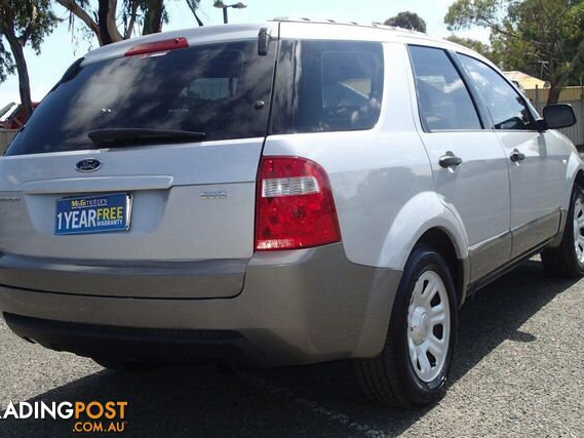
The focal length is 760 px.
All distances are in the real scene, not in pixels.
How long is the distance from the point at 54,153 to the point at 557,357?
9.60 feet

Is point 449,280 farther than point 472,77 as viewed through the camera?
No

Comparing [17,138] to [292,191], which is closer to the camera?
[292,191]

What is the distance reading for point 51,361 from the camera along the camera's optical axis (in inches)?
189

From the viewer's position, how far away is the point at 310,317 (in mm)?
3039

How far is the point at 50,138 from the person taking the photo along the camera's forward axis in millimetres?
3551

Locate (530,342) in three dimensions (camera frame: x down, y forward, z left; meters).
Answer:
(0.75, 4.65, -1.45)

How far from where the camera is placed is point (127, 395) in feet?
13.6

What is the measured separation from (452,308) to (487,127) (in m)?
1.34

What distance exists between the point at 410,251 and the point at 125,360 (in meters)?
1.35

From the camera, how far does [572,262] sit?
239 inches

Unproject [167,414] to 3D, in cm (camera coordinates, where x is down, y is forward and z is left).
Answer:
(98, 382, 62)

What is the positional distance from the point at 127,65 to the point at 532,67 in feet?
116

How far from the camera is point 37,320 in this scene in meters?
3.43

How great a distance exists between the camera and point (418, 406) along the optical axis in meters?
3.61

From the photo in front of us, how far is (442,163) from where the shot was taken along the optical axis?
388cm

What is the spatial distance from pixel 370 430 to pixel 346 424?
13 cm

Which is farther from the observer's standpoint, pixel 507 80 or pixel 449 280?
pixel 507 80

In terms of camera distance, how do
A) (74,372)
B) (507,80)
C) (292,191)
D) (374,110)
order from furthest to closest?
(507,80) > (74,372) > (374,110) > (292,191)

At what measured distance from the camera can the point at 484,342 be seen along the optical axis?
4.72 m

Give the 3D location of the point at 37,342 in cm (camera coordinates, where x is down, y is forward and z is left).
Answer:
(57, 356, 118)

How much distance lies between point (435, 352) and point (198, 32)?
192 centimetres

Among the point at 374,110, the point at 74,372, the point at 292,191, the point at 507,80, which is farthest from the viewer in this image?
the point at 507,80
